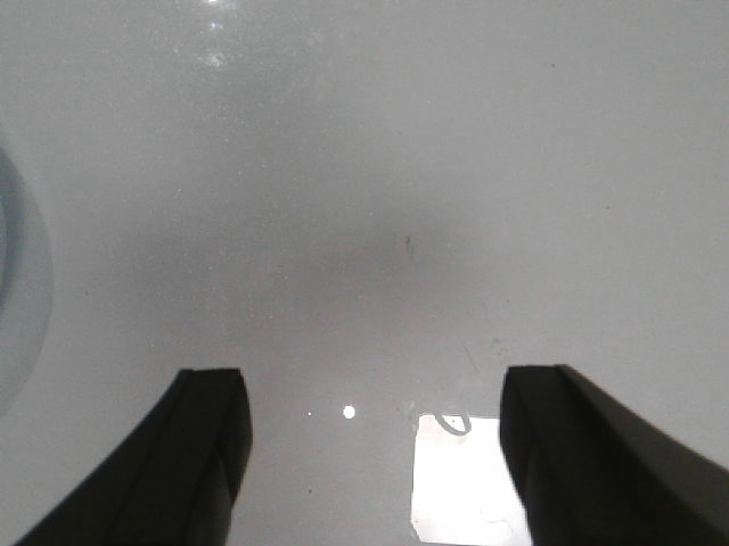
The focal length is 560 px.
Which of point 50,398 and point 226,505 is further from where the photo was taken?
point 50,398

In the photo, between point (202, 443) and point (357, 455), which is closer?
point (202, 443)

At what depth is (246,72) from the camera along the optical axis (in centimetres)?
26.6

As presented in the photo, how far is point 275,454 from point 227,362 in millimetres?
47

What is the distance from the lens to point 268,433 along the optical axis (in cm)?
25.6

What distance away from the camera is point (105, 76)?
267 mm

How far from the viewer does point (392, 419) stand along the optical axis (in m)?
0.256

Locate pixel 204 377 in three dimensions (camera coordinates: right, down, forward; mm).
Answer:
(-29, 22, 105)

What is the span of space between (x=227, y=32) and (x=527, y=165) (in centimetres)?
15.5

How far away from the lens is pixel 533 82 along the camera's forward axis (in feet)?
0.868

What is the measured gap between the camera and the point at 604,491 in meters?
0.079

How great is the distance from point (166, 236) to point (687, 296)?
24.1cm

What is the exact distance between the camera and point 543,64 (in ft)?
0.870

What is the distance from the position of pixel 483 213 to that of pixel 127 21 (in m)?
0.191

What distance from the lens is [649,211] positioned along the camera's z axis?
26.1 centimetres

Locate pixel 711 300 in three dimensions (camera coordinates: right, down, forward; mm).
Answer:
(160, 19, 258)

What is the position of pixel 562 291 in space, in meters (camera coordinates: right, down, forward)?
(0.093, 0.015, 0.259)

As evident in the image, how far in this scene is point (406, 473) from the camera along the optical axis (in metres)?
0.254

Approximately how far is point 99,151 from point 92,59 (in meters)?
0.044

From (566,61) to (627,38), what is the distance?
3.0 centimetres

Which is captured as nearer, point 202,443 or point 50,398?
point 202,443
